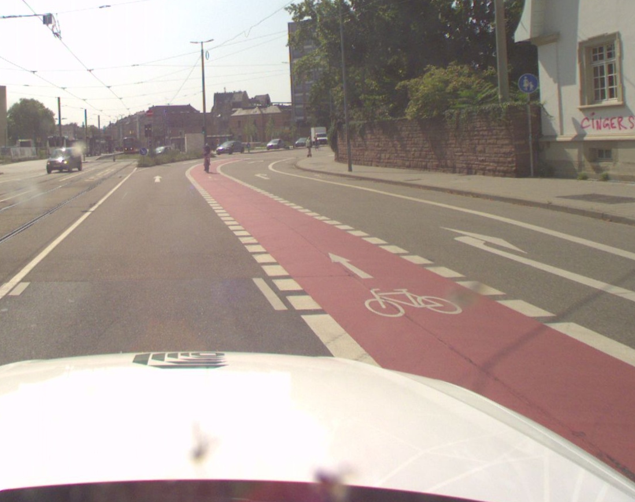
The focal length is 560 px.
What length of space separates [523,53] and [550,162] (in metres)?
11.2

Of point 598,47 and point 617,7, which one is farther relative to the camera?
point 598,47

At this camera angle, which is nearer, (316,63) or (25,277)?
(25,277)

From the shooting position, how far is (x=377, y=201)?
15029 millimetres

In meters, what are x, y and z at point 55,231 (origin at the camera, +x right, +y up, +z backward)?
(-4.82, 0.25, -9.67)

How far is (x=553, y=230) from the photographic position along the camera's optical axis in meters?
10.3

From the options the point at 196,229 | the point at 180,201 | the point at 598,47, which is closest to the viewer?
the point at 196,229

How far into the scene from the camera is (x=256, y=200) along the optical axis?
51.1 ft

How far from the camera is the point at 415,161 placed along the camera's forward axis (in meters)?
26.6

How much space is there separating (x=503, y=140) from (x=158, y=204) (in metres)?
11.8

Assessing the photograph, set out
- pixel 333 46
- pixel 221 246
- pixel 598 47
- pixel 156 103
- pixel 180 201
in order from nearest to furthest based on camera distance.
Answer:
pixel 221 246 → pixel 180 201 → pixel 598 47 → pixel 333 46 → pixel 156 103

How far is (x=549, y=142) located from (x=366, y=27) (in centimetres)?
1666

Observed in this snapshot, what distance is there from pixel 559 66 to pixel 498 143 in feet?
9.98

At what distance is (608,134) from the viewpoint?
56.9ft

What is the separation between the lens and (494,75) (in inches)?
979

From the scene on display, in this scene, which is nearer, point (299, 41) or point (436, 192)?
point (436, 192)

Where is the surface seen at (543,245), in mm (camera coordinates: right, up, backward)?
(2944, 158, -8928)

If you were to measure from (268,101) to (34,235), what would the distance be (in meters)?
49.9

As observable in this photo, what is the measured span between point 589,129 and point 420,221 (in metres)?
9.29

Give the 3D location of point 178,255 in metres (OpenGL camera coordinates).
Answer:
(-1.94, -0.10, -7.70)

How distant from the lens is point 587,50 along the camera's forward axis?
1755 centimetres

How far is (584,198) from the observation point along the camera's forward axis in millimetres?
14095

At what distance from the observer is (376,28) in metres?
29.6
